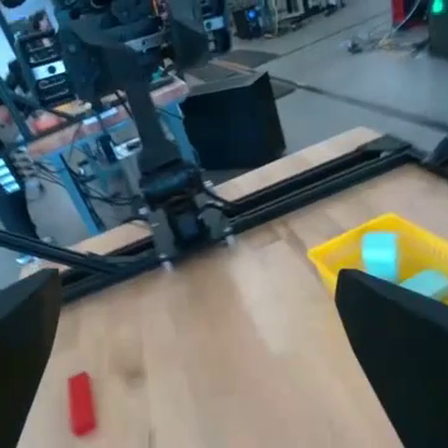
Question: A person faces the camera. To push the red block at (x=81, y=393) toward the teal block at (x=380, y=242), which way should they slide it, their right or left?
[A] left
[B] right
Answer: A

Question: Treating the picture as a map oriented with north at the top, which is further south: the teal block at (x=380, y=242) or the red block at (x=81, y=393)?
[A] the red block
[B] the teal block
Answer: A

Question: To grab the teal block at (x=380, y=242) from the side while staying clear of the red block at (x=81, y=393), approach from its left or right side, camera's view?
[A] left
[B] right
Answer: B

Question: If this image were a map with north pointing down, which of the teal block at (x=380, y=242) or the red block at (x=81, y=393) would lie further north?
[A] the teal block
[B] the red block
Answer: B

